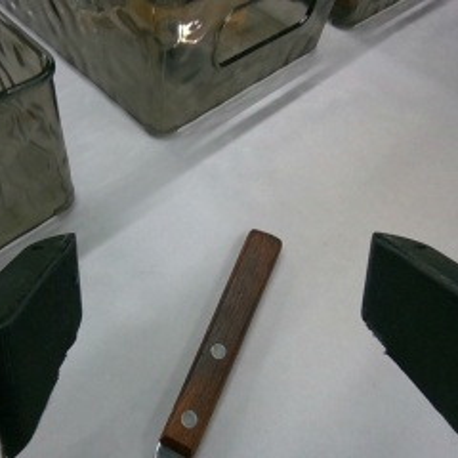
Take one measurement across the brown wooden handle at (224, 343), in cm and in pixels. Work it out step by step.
Actual size ≈ 1.3 cm
Endpoints: (206, 336), (237, 349)
Size in pixels = √((237 - 206)² + (349 - 336)²) = 34 px
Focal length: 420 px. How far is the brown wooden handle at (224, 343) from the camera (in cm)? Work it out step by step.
Distance = focal length · actual size / size in pixels = 420 · 1.3 / 34 = 16.1 cm
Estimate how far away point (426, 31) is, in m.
0.316
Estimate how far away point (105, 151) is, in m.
0.220
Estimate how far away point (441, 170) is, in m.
0.236
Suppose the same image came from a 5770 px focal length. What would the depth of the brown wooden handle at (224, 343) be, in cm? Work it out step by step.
Distance = focal length · actual size / size in pixels = 5770 · 1.3 / 34 = 220.6 cm
